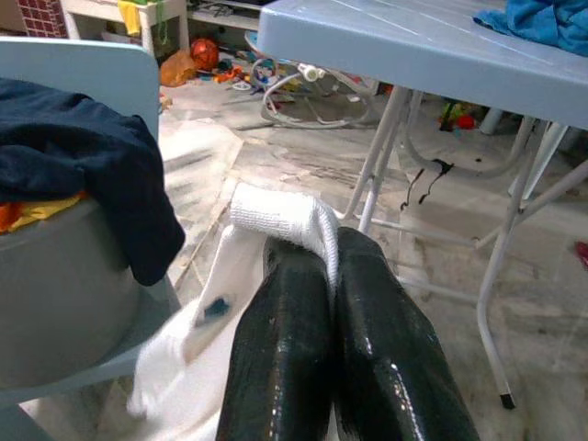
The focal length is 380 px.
Which is farther away in this picture, the point at (308, 176) or the point at (536, 53)? Answer in a sentence.
Answer: The point at (308, 176) is farther.
How far away does the point at (549, 27) sit from the point where this was shot? Tell me briefly.
Answer: Looks like 48.4 cm.
Report the depth value at the point at (450, 338). Tell me briefly.
Answer: Depth: 101.5 cm.
